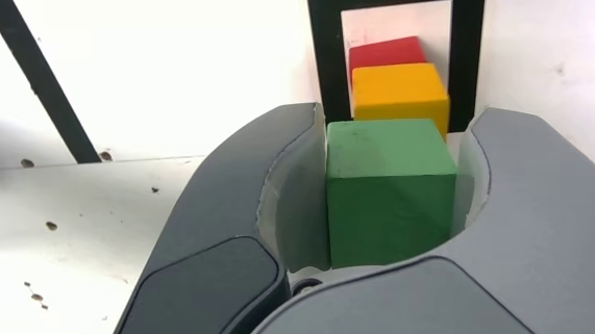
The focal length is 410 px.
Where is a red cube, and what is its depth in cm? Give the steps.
Location: (386, 53)
Opposite edges: (349, 66), (421, 44)
Apparent span = √((421 − 349)² + (66 − 44)²) = 75 px
Physical span ≈ 4.2 cm
Distance from the camera = focal length × physical span ÷ apparent span = 410 × 4.2 ÷ 75 = 23.0 cm
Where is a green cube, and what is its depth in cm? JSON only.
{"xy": [390, 190], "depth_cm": 11.9}
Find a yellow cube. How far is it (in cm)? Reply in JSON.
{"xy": [401, 96], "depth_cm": 18.0}
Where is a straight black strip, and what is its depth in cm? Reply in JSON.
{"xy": [34, 66], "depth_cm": 25.7}
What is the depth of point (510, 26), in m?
0.230
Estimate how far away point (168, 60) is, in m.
0.251
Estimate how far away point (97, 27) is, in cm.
24.1
